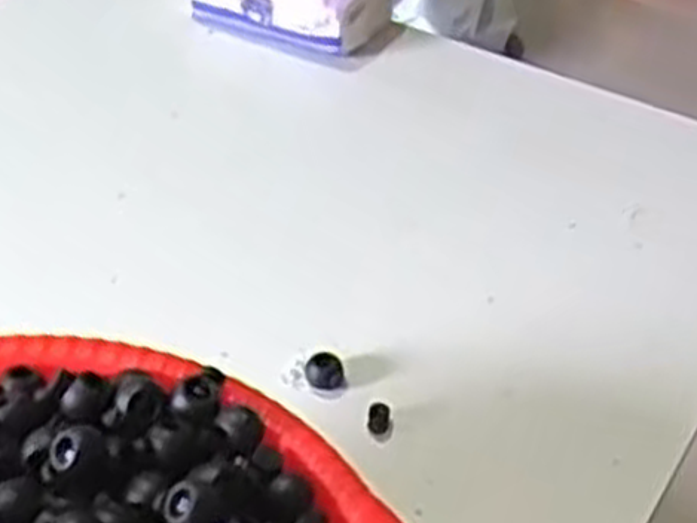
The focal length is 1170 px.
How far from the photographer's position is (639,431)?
488 millimetres

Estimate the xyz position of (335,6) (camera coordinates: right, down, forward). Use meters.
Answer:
(-0.008, -0.147, 0.670)

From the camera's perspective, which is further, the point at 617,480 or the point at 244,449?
the point at 617,480

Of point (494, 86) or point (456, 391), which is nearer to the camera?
point (456, 391)

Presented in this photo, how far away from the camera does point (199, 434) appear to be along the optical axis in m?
0.350

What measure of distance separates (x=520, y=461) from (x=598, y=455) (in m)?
0.034

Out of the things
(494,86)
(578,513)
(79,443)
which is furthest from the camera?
(494,86)

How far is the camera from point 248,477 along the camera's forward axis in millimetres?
339

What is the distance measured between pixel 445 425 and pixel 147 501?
6.98 inches

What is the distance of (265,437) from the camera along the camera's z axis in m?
0.354

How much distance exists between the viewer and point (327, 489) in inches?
13.47

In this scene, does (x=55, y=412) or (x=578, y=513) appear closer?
(x=55, y=412)

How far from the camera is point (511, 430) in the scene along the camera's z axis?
0.481 m

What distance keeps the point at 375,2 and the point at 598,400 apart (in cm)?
30.0

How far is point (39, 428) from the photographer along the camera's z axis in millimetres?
350

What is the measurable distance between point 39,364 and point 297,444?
9.0 centimetres

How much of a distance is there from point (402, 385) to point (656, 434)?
0.108m

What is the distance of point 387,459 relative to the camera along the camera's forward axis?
46.1cm

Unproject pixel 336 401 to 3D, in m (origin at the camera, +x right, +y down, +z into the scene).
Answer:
(-0.005, 0.057, 0.481)

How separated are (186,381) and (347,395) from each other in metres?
0.136

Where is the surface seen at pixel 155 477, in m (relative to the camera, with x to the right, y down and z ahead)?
(-0.054, 0.061, 0.332)

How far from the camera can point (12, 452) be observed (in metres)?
0.342

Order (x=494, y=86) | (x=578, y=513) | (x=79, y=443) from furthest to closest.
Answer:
(x=494, y=86) > (x=578, y=513) > (x=79, y=443)
